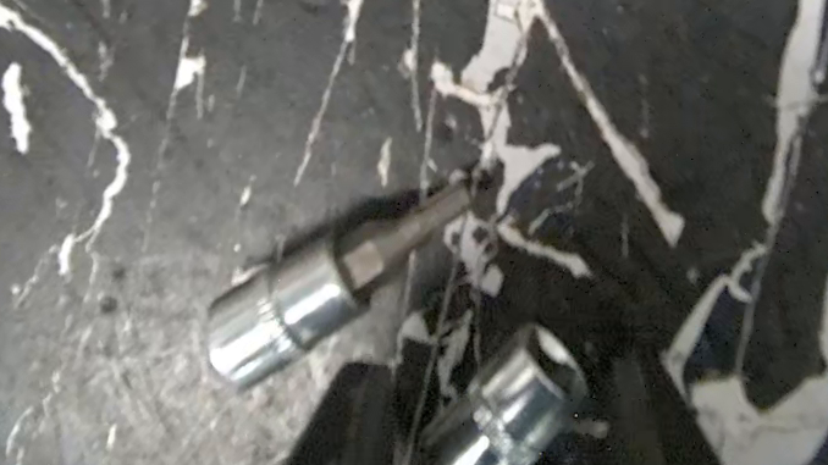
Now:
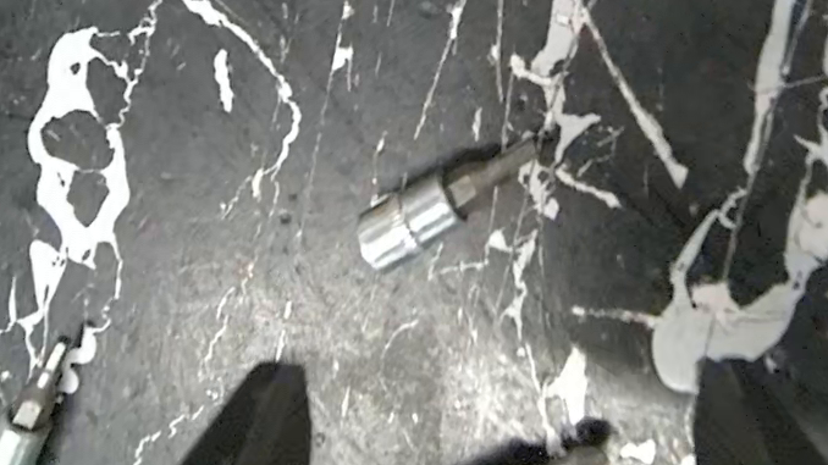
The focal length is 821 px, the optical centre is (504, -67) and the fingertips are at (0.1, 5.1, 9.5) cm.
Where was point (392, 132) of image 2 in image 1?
[263, 176]
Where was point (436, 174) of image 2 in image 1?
[326, 239]
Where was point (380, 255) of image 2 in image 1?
[240, 362]
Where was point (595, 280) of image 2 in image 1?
[555, 379]
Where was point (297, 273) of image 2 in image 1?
[124, 384]
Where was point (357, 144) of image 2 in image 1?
[211, 195]
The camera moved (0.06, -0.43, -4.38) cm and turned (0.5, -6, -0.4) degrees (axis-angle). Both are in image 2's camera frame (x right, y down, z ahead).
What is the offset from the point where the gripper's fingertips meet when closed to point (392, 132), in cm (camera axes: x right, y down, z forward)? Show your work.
Same point in image 1: (263, 176)
Lens distortion: small
Corrected for the turn = (263, 176) rotated by (-0.5, 6, 0.4) degrees = (352, 176)
Shift in y = 176 - 132 = 44 px
Pixels from centre = 176 - (-67) = 243 px
Depth = (focal length * move down - pixels from centre * move ahead) / shift = (821 * (-0.43) - 243 * (-4.38)) / 44 = (-353.03 - (-1064.34)) / 44 = 711.31 / 44 = 16.2 cm
Right of the camera ≈ -2.2 cm
Down from the camera ≈ 3.6 cm
From the fingertips = (right, down, depth) - fingertips = (-2.2, 3.6, 16.2) - (0.1, 5.1, 9.5) = (-2.3, -1.5, 6.7) cm
Would the fingertips close on that exact spot? no
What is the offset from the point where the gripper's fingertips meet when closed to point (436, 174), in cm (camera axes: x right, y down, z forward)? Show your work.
Same point in image 1: (326, 239)
Lens distortion: small
Corrected for the turn = (326, 239) rotated by (-0.5, 6, 0.4) degrees = (412, 241)
Shift in y = 241 - 174 = 67 px
Pixels from centre = 241 - (-67) = 308 px
Depth = (focal length * move down - pixels from centre * move ahead) / shift = (821 * (-0.43) - 308 * (-4.38)) / 67 = (-353.03 - (-1349.04)) / 67 = 996.01 / 67 = 14.9 cm
Right of the camera ≈ -1.2 cm
Down from the camera ≈ 4.1 cm
From the fingertips = (right, down, depth) - fingertips = (-1.2, 4.1, 14.9) - (0.1, 5.1, 9.5) = (-1.3, -1.0, 5.4) cm
Would the fingertips close on that exact spot? no
